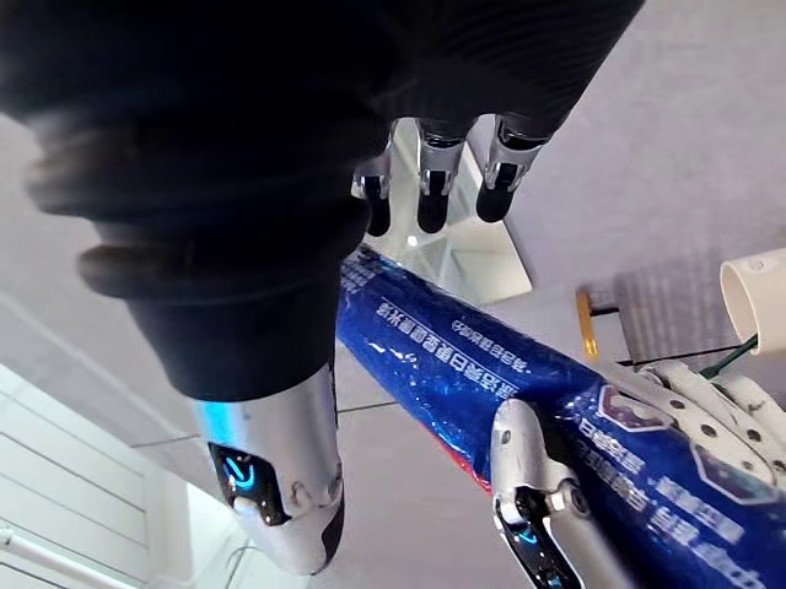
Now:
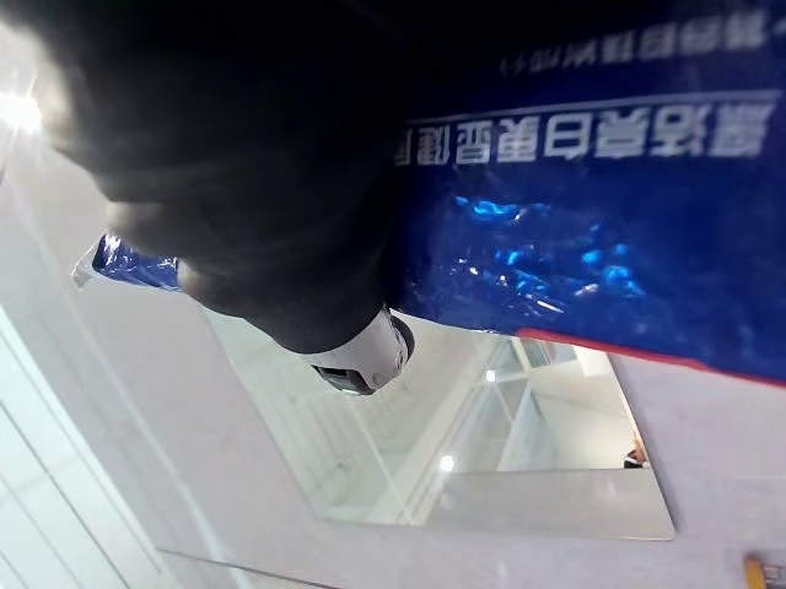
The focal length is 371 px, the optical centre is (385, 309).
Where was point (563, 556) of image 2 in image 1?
hidden
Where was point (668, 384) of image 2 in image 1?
hidden
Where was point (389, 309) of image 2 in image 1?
on the gripper
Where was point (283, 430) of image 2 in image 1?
hidden
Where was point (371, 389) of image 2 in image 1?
on the gripper
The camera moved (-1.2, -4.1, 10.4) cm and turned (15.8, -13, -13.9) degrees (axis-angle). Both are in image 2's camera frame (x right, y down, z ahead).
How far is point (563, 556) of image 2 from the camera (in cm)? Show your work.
Same point in image 1: hidden, so can't triangulate
Depth ≈ 48.5 cm
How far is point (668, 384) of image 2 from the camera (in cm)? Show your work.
Same point in image 1: hidden, so can't triangulate
Depth ≈ 35.1 cm
